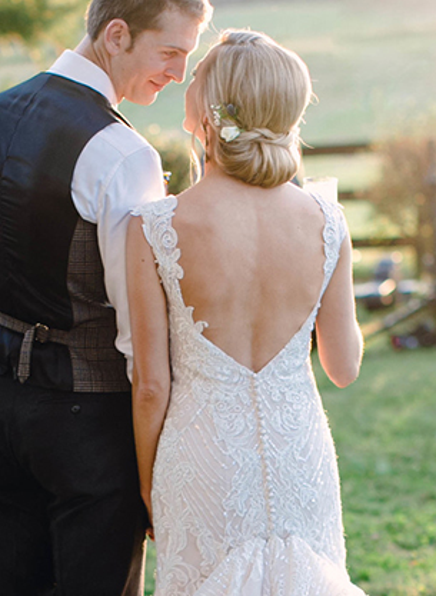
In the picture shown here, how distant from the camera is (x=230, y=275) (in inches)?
92.8

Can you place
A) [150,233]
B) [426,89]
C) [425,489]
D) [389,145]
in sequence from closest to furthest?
[150,233]
[425,489]
[389,145]
[426,89]

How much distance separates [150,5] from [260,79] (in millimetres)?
342

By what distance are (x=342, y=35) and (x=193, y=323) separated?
4146 centimetres

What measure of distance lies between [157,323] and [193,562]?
565 mm

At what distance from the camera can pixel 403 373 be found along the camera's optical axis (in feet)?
30.5

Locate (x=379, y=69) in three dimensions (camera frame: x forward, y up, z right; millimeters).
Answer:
(37573, 7669, 5443)

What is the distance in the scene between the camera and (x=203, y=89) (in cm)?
235

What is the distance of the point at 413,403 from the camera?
26.9 feet

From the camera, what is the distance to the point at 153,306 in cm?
235

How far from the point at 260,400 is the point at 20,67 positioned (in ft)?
103

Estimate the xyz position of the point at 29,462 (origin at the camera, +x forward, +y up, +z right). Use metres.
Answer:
(2.45, -0.38, -0.43)

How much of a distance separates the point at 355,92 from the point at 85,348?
34.7 m

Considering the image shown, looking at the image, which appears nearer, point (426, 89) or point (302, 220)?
point (302, 220)

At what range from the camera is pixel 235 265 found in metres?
2.35

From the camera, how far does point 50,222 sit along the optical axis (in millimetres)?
2352

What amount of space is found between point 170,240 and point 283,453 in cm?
55

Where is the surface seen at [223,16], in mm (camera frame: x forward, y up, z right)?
(37138, 9322, 182)

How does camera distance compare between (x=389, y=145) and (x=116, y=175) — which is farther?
(x=389, y=145)

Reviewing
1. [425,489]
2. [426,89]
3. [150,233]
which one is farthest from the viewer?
[426,89]

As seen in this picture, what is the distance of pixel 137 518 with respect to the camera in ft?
8.29

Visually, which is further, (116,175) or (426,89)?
(426,89)

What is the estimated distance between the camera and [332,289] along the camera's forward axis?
8.19 feet
